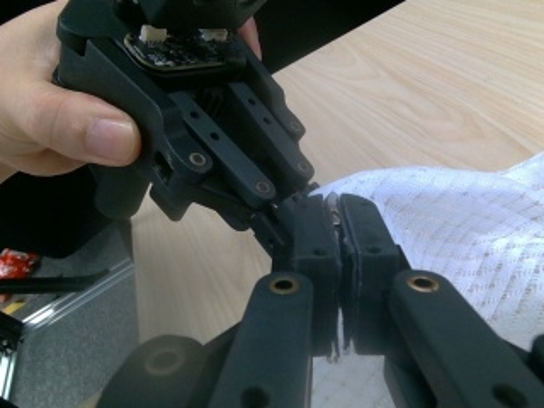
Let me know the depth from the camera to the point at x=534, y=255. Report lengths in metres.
0.156 m

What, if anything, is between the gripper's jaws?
A thin, pale, shiny piece of material

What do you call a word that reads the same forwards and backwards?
A palindrome

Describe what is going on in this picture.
A robot gripper with dark jaws reaches in from the bottom, and its jaw tips are close together. A hand at the upper left holds another dark jointed device whose tip is next to the gripper's. Below them is a light wooden surface with a white textured fabric-like material on the right.

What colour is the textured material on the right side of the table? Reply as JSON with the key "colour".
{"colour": "white"}

